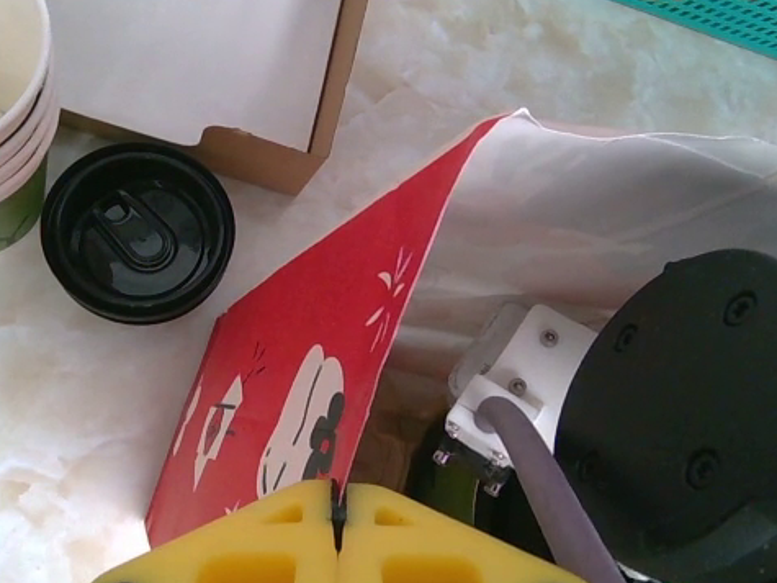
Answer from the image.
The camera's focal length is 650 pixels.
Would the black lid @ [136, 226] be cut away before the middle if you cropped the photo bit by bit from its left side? yes
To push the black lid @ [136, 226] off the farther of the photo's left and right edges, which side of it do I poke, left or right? left
